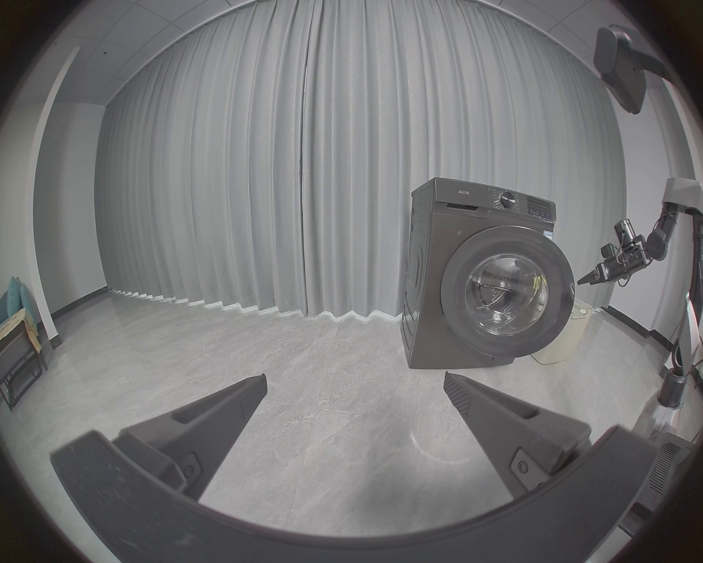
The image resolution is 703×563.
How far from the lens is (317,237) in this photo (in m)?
1.222

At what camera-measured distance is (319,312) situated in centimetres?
137.7

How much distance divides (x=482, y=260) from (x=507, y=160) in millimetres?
965

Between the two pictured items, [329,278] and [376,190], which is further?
[329,278]

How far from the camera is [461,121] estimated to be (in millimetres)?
851

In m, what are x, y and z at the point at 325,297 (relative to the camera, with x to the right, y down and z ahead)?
(-0.179, 0.120, 1.356)

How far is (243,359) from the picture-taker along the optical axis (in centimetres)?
89.5

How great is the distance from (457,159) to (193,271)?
7.053 ft

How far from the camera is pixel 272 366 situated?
2.864 feet

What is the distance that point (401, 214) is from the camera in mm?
1091

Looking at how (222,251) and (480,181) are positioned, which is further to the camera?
(222,251)

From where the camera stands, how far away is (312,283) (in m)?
1.272

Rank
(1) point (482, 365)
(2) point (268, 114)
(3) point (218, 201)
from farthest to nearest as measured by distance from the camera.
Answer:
1. (3) point (218, 201)
2. (2) point (268, 114)
3. (1) point (482, 365)

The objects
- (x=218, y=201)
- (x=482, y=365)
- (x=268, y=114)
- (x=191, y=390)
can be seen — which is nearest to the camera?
(x=191, y=390)

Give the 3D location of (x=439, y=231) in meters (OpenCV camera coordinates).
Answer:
(0.318, -0.179, 0.636)

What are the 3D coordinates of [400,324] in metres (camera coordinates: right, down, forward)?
(0.340, 0.297, 1.272)

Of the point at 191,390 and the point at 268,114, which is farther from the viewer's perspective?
the point at 268,114

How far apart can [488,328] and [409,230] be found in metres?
0.690

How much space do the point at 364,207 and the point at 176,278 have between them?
177.0 centimetres

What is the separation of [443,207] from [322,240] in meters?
0.800

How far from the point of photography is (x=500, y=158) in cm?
93.2

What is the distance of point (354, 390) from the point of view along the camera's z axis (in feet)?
2.468

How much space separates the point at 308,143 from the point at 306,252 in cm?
68.3
